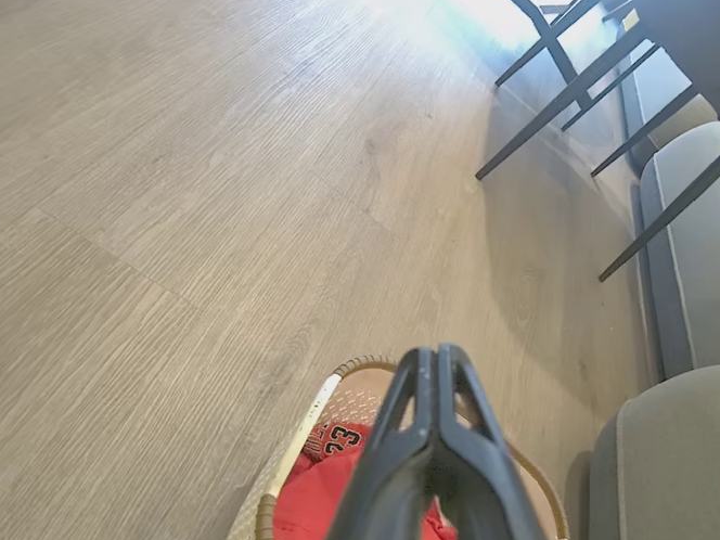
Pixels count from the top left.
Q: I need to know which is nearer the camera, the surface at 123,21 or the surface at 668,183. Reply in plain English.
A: For the surface at 123,21 versus the surface at 668,183, closer to the camera is the surface at 123,21.
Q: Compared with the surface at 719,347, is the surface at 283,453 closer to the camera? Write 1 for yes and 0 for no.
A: 1
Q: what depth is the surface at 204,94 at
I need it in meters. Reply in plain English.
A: The surface at 204,94 lies at roughly 0.799 m from the camera.
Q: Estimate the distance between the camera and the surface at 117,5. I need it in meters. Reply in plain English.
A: The camera sees the surface at 117,5 at a depth of 0.805 m.
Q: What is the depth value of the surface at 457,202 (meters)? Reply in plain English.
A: Seen from the camera, the surface at 457,202 lies at a depth of 1.007 m.
